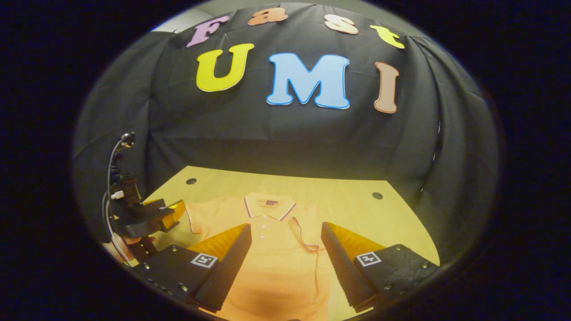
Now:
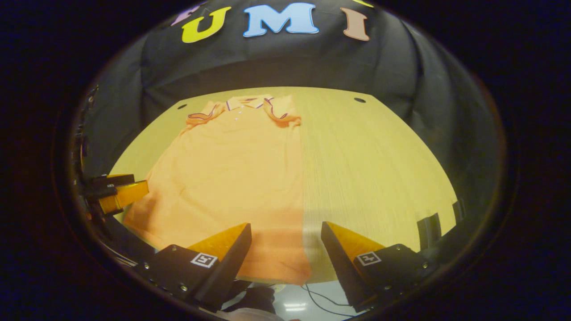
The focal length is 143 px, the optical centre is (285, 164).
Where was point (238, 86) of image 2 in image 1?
[255, 168]
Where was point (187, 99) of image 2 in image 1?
[197, 168]
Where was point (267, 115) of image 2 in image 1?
[294, 237]
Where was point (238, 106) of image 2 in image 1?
[260, 215]
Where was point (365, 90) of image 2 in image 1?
[381, 175]
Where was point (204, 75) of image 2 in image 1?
[218, 145]
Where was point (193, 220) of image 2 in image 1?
out of view
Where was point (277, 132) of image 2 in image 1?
[306, 262]
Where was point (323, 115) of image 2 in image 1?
hidden
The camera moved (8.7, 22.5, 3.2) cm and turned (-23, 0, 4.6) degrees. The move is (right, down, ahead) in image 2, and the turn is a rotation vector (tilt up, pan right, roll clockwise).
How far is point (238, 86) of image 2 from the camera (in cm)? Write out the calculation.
Match in image 1: (255, 168)
Lens distortion: too large to triangulate
Depth ≈ 60.7 cm
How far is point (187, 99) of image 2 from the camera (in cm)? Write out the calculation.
Match in image 1: (197, 168)
Lens distortion: too large to triangulate
Depth ≈ 59.6 cm
